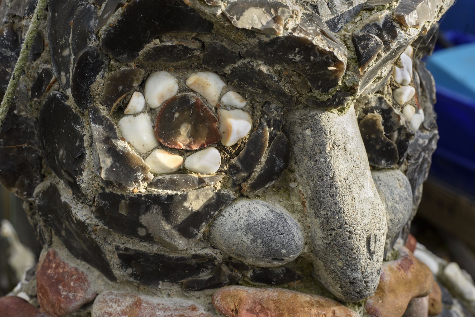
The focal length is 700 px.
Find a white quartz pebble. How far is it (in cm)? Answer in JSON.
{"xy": [138, 132], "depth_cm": 57.8}
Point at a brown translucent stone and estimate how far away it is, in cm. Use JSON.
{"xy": [186, 123], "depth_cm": 58.5}
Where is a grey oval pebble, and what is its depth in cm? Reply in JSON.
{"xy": [257, 233], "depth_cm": 60.6}
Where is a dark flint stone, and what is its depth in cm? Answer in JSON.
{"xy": [161, 214], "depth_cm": 59.1}
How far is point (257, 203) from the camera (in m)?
0.62
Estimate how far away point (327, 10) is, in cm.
59.1
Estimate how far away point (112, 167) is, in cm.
57.0
